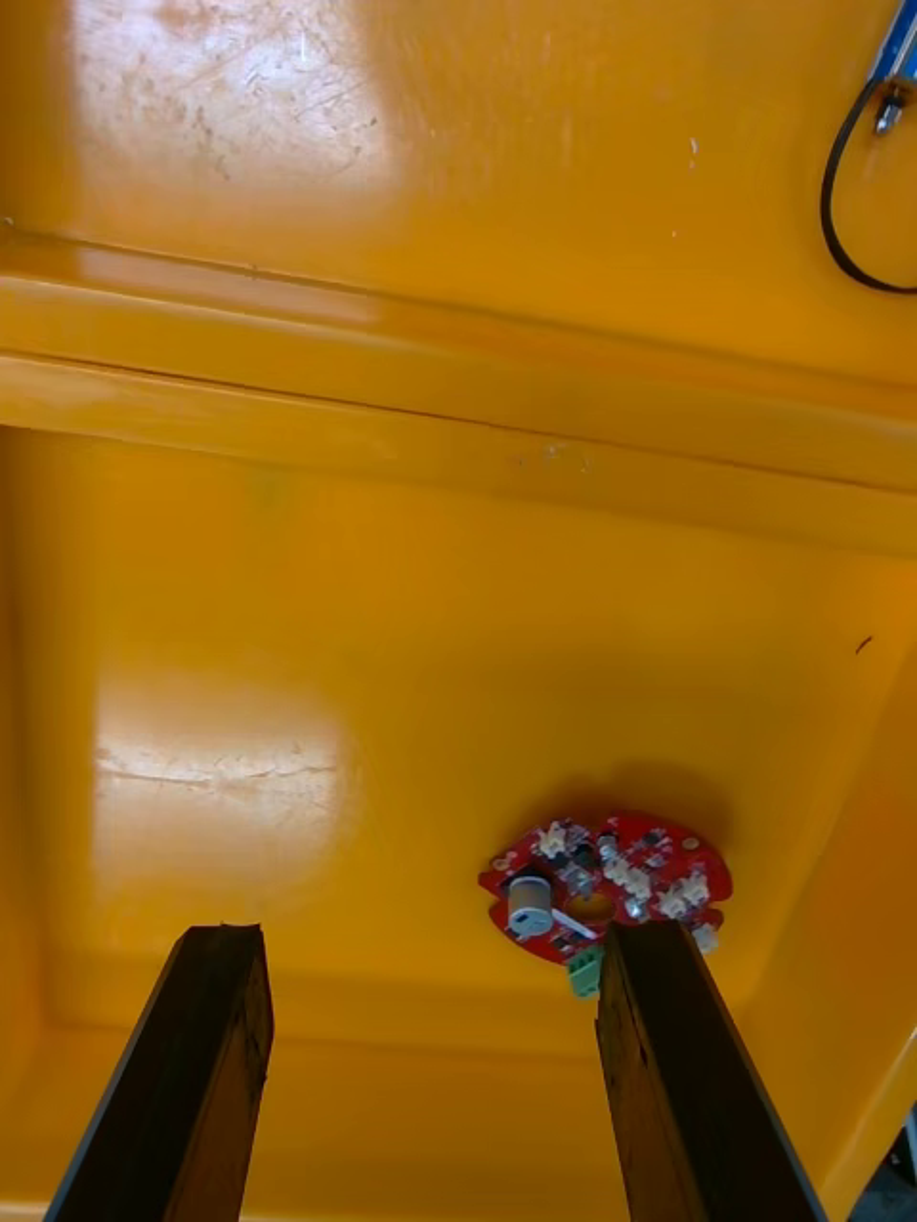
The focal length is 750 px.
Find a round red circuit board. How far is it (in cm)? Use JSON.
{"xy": [629, 867], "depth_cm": 27.3}
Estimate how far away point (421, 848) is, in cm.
28.5
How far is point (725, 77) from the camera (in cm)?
19.0
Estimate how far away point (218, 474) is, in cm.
22.6
